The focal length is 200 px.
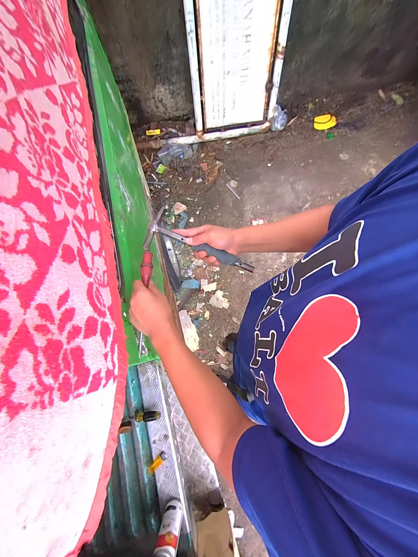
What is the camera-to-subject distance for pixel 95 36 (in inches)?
33.08

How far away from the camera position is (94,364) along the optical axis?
266 mm

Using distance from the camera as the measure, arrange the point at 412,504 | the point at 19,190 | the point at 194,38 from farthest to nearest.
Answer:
the point at 194,38
the point at 19,190
the point at 412,504

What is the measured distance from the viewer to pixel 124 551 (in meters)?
0.650

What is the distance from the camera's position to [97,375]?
26.6 cm

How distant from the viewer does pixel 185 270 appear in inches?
56.65

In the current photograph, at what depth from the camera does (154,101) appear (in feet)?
5.377

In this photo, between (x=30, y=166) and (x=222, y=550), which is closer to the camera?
(x=30, y=166)

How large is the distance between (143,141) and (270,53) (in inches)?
42.64

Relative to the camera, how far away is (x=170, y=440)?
0.740 m

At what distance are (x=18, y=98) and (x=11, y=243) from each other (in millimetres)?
244

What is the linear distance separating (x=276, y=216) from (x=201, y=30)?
125.1cm

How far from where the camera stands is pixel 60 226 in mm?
295

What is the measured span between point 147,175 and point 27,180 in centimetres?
162.0

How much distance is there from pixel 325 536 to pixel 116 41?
2151 mm

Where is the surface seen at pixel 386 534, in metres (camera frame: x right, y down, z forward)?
(0.102, 0.148, 0.106)

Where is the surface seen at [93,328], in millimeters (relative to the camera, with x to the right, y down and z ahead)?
(-169, 74, 289)

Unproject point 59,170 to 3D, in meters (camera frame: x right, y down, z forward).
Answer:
(-0.246, -0.178, 0.337)

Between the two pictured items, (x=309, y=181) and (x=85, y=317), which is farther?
(x=309, y=181)

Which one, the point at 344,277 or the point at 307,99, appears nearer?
the point at 344,277

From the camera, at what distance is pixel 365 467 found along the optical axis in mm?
121

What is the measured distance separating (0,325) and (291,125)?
7.569 ft

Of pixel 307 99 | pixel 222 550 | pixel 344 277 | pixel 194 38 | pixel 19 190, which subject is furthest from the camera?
pixel 307 99
